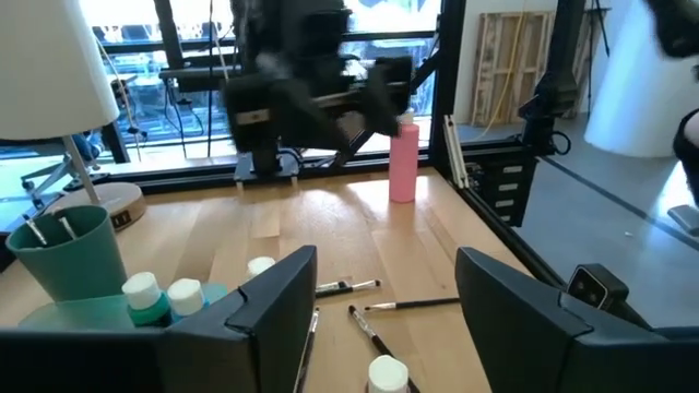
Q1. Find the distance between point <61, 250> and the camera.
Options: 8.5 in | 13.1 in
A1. 13.1 in

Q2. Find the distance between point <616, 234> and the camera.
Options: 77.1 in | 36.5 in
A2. 77.1 in

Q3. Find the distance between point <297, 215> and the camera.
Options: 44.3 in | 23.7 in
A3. 23.7 in

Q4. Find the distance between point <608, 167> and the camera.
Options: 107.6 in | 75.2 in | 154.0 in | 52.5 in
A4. 107.6 in

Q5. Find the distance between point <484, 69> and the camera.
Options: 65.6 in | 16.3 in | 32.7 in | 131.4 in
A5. 131.4 in

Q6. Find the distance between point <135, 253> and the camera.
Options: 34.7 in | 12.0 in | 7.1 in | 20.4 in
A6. 20.4 in

